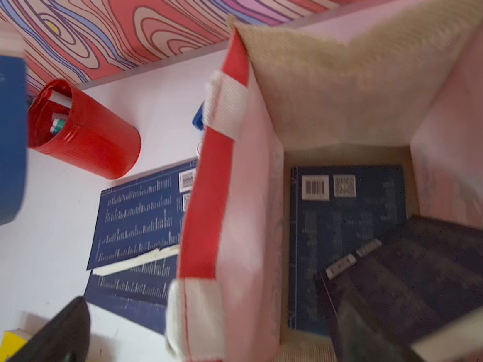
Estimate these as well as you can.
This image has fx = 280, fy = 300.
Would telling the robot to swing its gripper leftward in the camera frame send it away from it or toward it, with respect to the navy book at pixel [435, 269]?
away from it

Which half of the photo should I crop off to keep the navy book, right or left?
left

